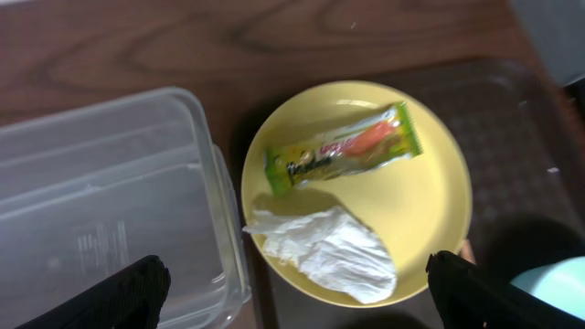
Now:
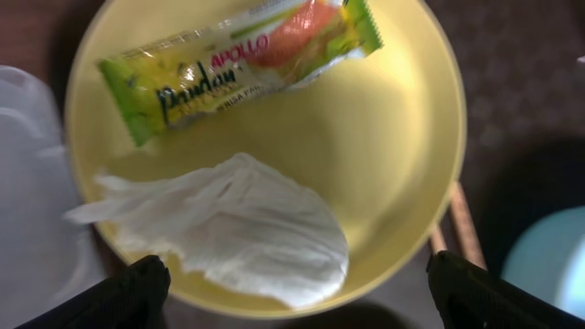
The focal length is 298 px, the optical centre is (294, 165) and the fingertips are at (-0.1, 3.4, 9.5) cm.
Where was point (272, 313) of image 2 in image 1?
[349, 305]
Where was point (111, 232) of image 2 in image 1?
[259, 242]
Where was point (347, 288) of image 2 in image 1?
[395, 296]
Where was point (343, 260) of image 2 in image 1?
[393, 278]
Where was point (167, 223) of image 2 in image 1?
[291, 241]
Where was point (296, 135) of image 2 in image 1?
[367, 200]
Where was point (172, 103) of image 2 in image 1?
[294, 172]
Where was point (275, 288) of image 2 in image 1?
[352, 289]
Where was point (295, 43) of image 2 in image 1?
[369, 144]
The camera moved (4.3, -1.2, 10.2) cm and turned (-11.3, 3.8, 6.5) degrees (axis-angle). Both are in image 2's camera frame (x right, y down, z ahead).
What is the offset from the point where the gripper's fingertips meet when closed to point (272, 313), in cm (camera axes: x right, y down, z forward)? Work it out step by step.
Match in image 1: (349, 305)
Lens distortion: small
With the camera's turn undone = (349, 305) rotated by (11.3, -3.8, -6.5) degrees = (337, 232)
Shift in y = 232 - 313 = -81 px
Pixels from centre = 232 - 165 = 67 px
Depth = (focal length * move down - pixels from centre * move ahead) / shift = (298 * (-1.2) - 67 * 10.2) / (-81) = (-357.6 - 683.4) / (-81) = -1041 / (-81) = 12.9 cm
Right of the camera = (x - centre x) * depth / focal length = (272 - 294) * 12.9 / 298 = -1.0 cm
Down from the camera = (y - centre y) * depth / focal length = (313 - 165) * 12.9 / 298 = 6.4 cm
Offset = (right, down, depth) - fingertips = (-1.0, 6.4, 12.9) - (-0.1, 3.4, 9.5) = (-0.9, 3.0, 3.4) cm
Between the fingers? no
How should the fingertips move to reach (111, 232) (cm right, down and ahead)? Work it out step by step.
Match in image 1: (259, 242)
Lens distortion: small
With the camera's turn undone = (259, 242) rotated by (11.3, -3.8, -6.5) degrees = (246, 187)
Shift in x = 246 - 111 = 135 px
Pixels from centre = 246 - 294 = -48 px
Depth = (focal length * move right - pixels from centre * move ahead) / shift = (298 * 4.3 - (-48) * 10.2) / 135 = (1281.4 - (-489.6)) / 135 = 1771 / 135 = 13.1 cm
Right of the camera: about -8.2 cm
Down from the camera: about 3.0 cm
Offset = (right, down, depth) - fingertips = (-8.2, 3.0, 13.1) - (-0.1, 3.4, 9.5) = (-8.1, -0.4, 3.6) cm
Between the fingers? no
